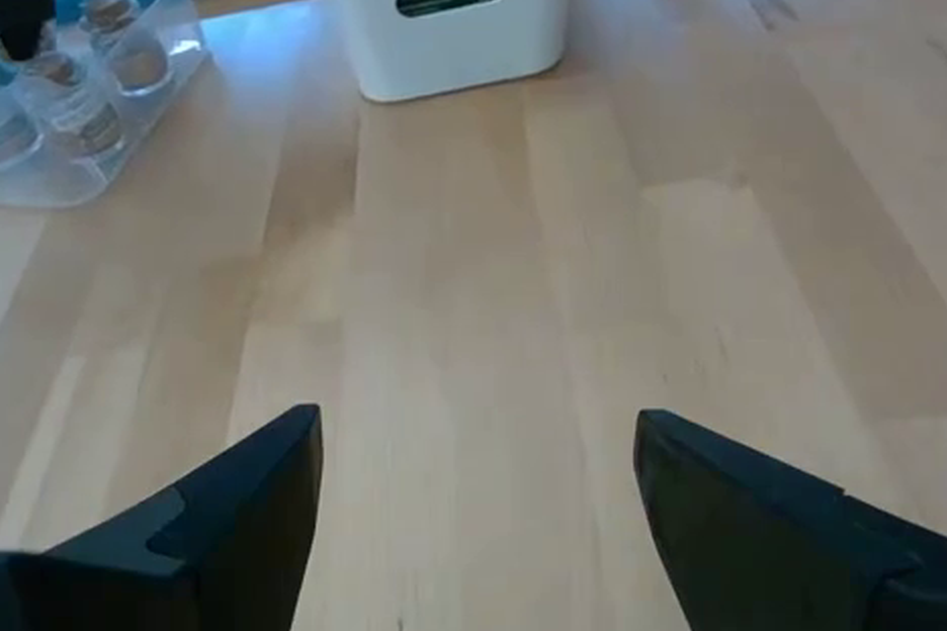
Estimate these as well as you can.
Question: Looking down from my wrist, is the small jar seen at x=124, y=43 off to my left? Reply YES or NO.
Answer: YES

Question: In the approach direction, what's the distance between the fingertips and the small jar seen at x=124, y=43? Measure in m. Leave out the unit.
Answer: 0.34

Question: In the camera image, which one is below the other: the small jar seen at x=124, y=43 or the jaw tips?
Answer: the jaw tips

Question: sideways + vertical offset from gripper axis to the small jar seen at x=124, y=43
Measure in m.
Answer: left 0.18, up 0.08

